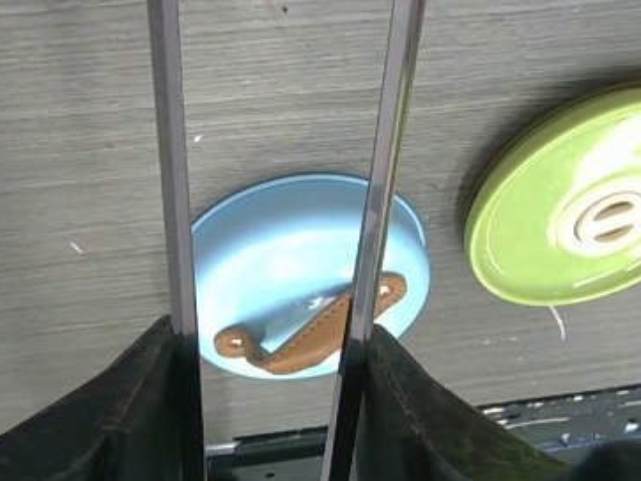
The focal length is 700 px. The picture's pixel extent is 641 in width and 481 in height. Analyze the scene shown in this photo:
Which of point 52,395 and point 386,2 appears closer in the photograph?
point 386,2

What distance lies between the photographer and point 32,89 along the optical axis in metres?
0.21

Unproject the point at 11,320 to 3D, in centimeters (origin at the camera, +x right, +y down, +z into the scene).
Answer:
(-13.2, 3.4, 28.8)

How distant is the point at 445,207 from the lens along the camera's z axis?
0.29 meters

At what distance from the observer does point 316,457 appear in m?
0.42

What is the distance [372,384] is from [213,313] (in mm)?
172

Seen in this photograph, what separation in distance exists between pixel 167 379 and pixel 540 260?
233mm

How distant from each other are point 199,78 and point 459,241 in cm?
14.1

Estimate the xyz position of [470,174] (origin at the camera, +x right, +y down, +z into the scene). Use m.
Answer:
(0.059, -0.026, 0.279)

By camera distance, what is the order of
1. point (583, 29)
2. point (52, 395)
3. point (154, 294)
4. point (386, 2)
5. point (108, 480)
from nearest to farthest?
point (108, 480) → point (386, 2) → point (583, 29) → point (154, 294) → point (52, 395)

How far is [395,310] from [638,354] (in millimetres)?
200

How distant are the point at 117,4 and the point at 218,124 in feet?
0.17

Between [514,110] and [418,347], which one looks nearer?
[514,110]

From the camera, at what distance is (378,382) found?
0.11 m

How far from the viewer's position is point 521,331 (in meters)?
0.37

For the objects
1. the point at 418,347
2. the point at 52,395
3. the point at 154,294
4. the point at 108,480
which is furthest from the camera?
the point at 418,347

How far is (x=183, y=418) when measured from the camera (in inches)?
5.06

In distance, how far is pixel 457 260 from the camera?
0.32 meters

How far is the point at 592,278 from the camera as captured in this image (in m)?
0.33

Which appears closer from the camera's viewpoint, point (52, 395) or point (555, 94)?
point (555, 94)

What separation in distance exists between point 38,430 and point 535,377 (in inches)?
14.64

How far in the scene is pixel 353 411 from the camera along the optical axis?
0.404ft

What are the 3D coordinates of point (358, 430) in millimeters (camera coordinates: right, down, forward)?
(6, 33, 119)
